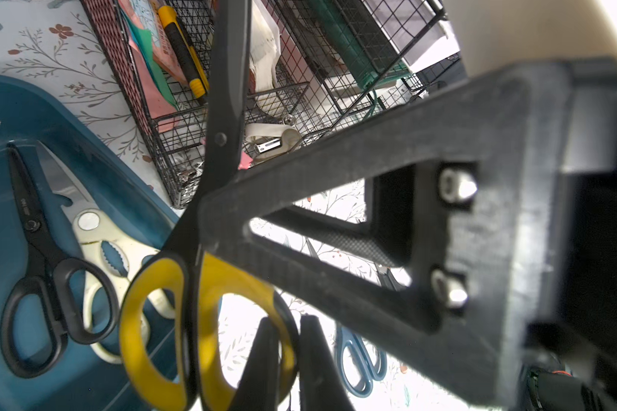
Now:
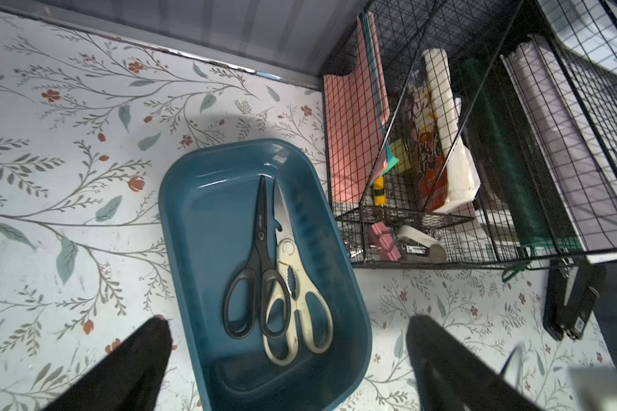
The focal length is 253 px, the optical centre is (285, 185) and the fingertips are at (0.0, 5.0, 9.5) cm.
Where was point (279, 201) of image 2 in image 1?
[56, 168]
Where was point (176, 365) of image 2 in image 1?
out of view
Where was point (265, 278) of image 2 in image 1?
[59, 276]
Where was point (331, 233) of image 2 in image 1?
[127, 178]
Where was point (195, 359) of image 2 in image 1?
out of view
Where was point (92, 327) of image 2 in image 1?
out of view
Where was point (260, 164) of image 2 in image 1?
out of view
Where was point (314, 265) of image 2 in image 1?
[142, 222]
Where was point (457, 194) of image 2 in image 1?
[257, 52]
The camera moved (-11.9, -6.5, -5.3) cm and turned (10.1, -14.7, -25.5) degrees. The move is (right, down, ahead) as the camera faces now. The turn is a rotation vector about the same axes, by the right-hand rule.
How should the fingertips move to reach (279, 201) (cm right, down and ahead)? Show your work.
Same point in image 1: (56, 168)
Lens distortion: small
Without the rotation = (56, 168) rotated by (-10.1, 14.7, 25.5) degrees = (170, 143)
Parallax in x = 170 − 279 = -109 px
Pixels from centre = 170 − 285 = -115 px
Depth = (focal length × move right − pixels from centre × move ahead) ÷ parallax = (253 × (-11.9) − (-115) × (-5.3)) ÷ (-109) = (-3010.7 − 609.5) ÷ (-109) = -3620.2 ÷ (-109) = 33.2 cm
Right of the camera = (x − centre x) × depth ÷ focal length = (279 − 285) × 33.2 ÷ 253 = -0.8 cm
Down from the camera = (y − centre y) × depth ÷ focal length = (201 − 185) × 33.2 ÷ 253 = 2.1 cm
From the fingertips = (right, down, depth) − fingertips = (-0.8, 2.1, 33.2) − (0.0, 5.0, 9.5) = (-0.8, -2.9, 23.7) cm
Is that point where the fingertips would close? no
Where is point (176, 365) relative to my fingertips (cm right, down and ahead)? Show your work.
Same point in image 1: out of view, so can't triangulate
Estimated depth ≈ 24.2 cm
Right of the camera ≈ -10.4 cm
Down from the camera ≈ 16.1 cm
From the fingertips = (right, down, depth) − fingertips = (-10.4, 16.1, 24.2) − (0.0, 5.0, 9.5) = (-10.4, 11.1, 14.7) cm
Is that point where the fingertips would close? no
